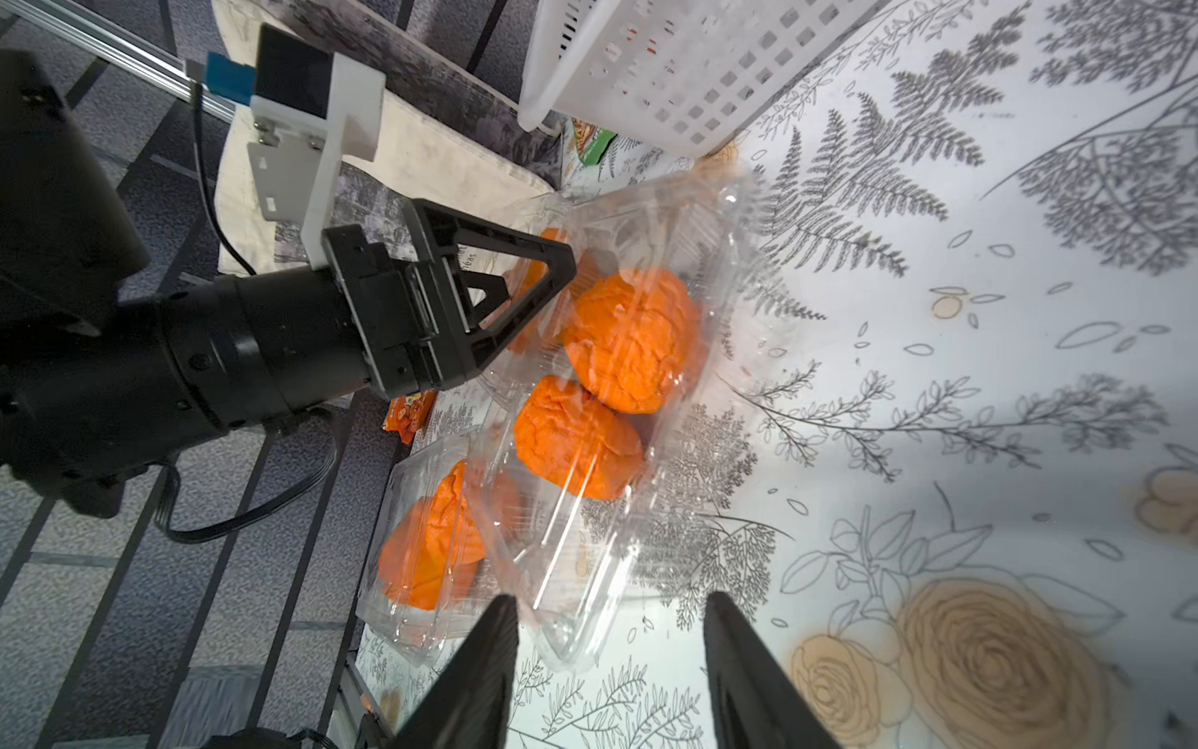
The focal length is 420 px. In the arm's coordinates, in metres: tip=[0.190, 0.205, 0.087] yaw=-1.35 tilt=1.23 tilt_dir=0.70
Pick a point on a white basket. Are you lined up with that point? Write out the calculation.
White basket: pixel (667, 71)
Going straight down, the gripper lands at: (807, 626)
Error right in the image ≈ 0.019 m, after correcting for the viewing angle (in raw pixels, the point is left of the landing spot)
Error up in the image ≈ 0.218 m
Image right, in the arm's axes = (cos(yaw), sin(yaw)) = (cos(-1.35), sin(-1.35)) = (0.219, -0.976)
Image up, in the arm's axes = (-sin(yaw), cos(yaw)) = (0.976, 0.219)
Move = error right × image right + error up × image up = 0.019 × (0.219, -0.976) + 0.218 × (0.976, 0.219) = (0.217, 0.029) m
New position = tip + move = (0.190, 0.205) + (0.217, 0.029) = (0.407, 0.234) m
Distance to move = √(0.217² + 0.029²) = 0.219 m
Lined up (within 0.02 m)? 0.219 ≥ 0.02, so no
